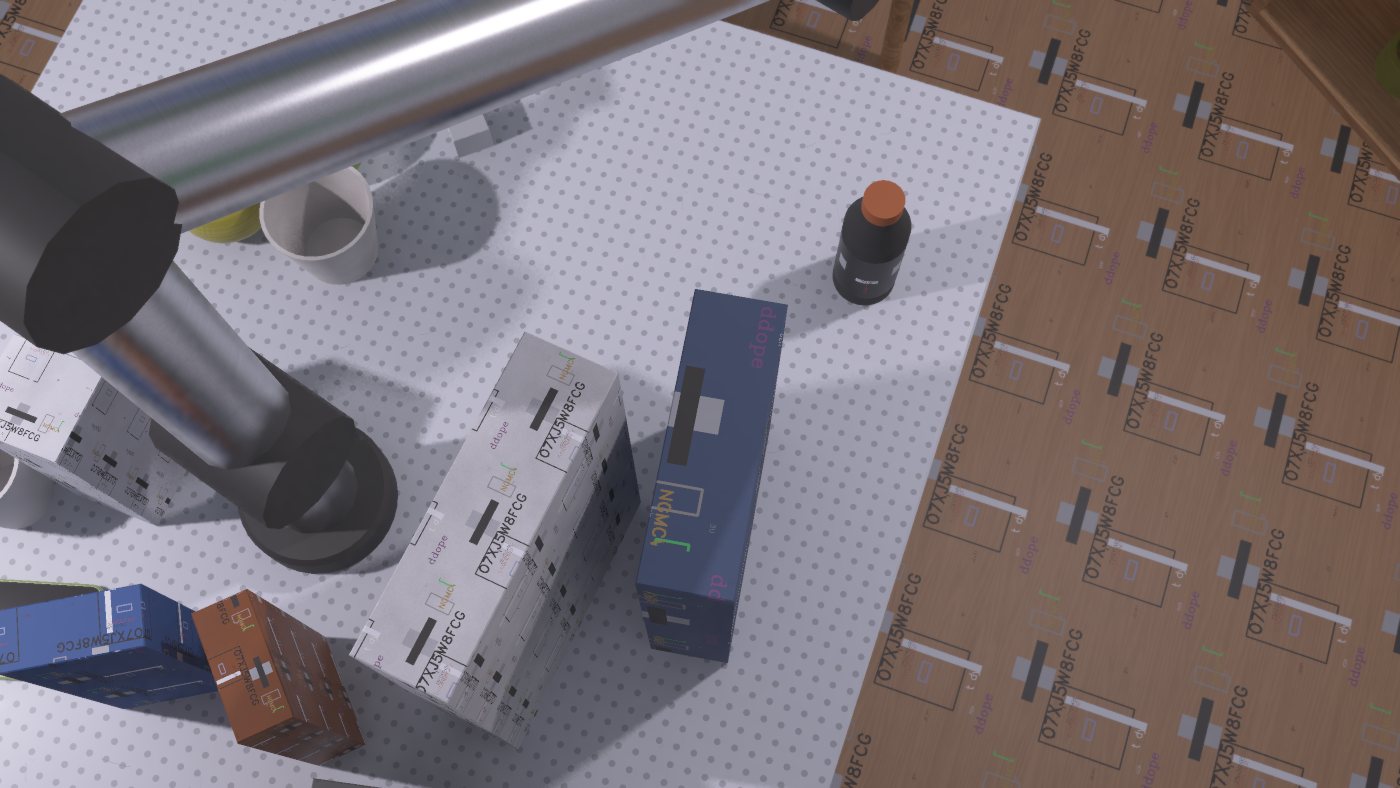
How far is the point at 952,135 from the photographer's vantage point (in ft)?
3.906

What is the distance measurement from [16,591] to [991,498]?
3.906 feet

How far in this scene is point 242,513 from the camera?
1057 millimetres

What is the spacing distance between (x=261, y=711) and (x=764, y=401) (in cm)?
35.2

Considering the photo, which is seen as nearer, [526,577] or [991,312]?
[526,577]

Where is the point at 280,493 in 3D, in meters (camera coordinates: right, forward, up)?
(-0.260, 0.892, -0.062)

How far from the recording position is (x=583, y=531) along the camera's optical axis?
91.5 cm

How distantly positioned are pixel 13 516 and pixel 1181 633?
1.357 metres

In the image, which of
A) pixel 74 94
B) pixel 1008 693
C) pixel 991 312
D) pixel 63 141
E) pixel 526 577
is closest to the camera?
pixel 63 141

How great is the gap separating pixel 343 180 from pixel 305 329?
12.2 centimetres

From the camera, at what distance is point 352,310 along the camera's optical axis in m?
1.143

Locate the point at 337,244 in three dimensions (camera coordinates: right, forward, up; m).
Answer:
(-0.291, 1.157, 0.120)

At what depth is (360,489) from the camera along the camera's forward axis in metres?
1.061

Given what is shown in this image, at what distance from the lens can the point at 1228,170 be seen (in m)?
2.010

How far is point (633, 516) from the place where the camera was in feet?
3.567

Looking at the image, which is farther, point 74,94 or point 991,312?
point 991,312

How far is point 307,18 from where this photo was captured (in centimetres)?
122.8
